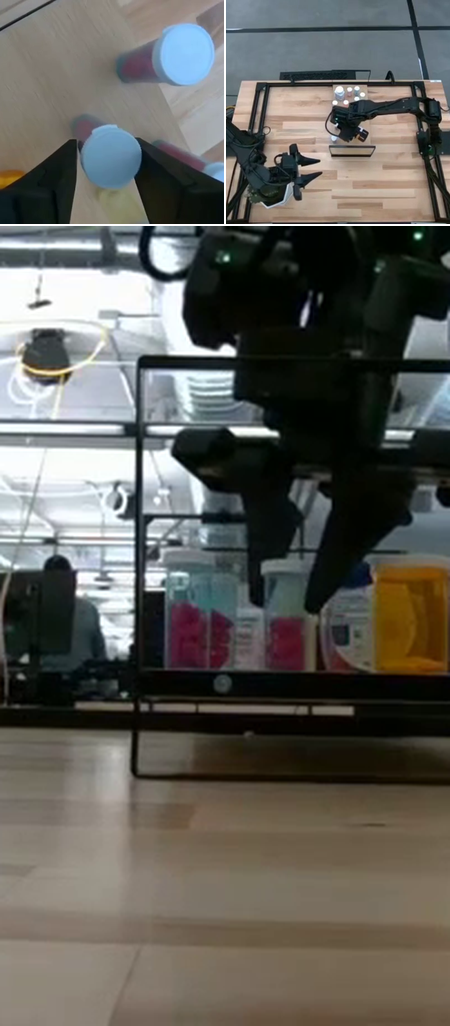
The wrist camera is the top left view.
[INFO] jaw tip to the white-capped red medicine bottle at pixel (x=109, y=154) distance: 0.027m
